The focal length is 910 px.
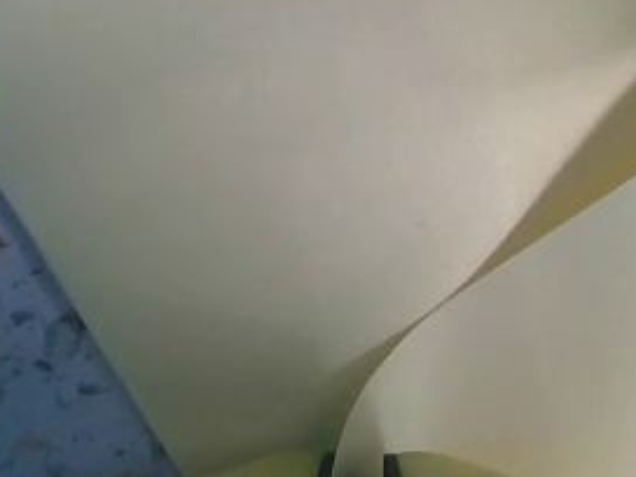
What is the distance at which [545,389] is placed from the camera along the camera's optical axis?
9.9 cm

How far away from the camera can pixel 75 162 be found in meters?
0.08

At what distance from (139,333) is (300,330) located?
0.02 metres

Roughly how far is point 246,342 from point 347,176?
1.9 centimetres

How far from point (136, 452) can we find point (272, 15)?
0.04m

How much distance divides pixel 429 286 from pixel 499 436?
0.061 feet

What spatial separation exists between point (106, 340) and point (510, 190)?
43 mm

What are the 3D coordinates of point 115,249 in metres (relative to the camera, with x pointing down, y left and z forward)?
(0.001, 0.019, 0.086)

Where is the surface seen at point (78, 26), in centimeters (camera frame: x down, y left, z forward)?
(-1.9, 2.2, 8.1)

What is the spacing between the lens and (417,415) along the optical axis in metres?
0.10

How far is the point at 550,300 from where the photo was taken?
3.83 inches

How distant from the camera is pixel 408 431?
96 millimetres

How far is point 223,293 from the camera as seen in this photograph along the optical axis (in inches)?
3.52

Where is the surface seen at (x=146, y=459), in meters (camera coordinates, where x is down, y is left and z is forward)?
(0.021, 0.017, 0.091)

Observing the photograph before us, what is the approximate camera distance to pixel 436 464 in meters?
0.09

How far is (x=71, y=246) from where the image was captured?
85mm

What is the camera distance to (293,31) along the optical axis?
8.6 centimetres
